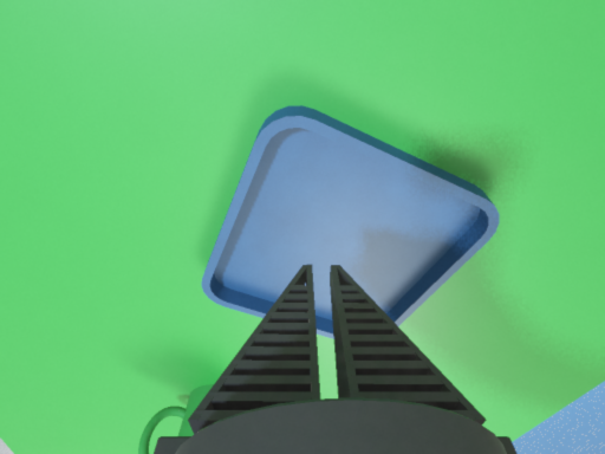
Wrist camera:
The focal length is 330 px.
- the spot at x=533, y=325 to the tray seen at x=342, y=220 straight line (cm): 22
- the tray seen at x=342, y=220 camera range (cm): 23
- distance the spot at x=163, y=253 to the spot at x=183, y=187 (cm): 7
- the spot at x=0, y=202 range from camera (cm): 24
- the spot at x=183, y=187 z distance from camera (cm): 22
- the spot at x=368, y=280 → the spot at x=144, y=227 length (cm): 18
